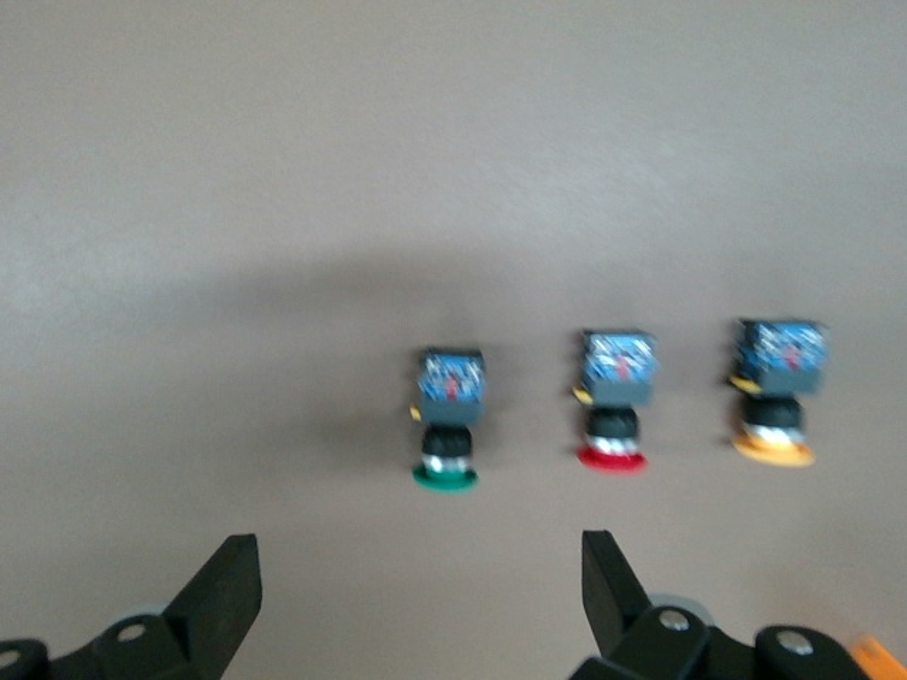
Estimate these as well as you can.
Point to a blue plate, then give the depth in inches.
I'd need a view that shows the blue plate, and this one doesn't.
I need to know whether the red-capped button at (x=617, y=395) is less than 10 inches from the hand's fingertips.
Yes
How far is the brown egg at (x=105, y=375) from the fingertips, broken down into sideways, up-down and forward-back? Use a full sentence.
I don't see a brown egg.
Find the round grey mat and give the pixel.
There isn't a round grey mat in this view.
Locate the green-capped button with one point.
(x=449, y=417)
